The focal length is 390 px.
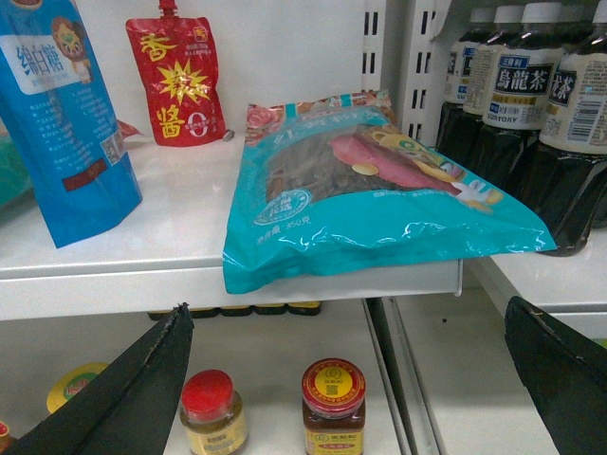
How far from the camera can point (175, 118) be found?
0.49 m

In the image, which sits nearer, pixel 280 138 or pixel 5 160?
pixel 5 160

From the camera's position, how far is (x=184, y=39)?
45.2 centimetres

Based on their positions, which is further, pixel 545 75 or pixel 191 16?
pixel 191 16

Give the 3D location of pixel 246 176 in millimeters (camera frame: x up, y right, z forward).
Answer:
(54, -59, 349)

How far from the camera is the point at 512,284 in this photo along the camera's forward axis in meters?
0.32

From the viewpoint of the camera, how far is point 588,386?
7.4cm

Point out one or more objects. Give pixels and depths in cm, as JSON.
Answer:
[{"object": "teal snack bag", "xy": [371, 193], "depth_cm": 25.5}]

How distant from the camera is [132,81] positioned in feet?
1.66

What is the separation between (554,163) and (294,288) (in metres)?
0.25

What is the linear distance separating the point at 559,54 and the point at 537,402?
1.219ft

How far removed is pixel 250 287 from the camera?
233mm

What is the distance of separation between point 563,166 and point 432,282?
17.6 cm

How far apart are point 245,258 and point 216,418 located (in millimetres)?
250

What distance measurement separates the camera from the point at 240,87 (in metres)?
0.53

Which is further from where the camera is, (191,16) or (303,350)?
(303,350)

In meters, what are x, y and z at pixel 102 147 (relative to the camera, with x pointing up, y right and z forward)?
(0.071, -0.166, 0.302)

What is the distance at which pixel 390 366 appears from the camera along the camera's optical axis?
58.7 cm
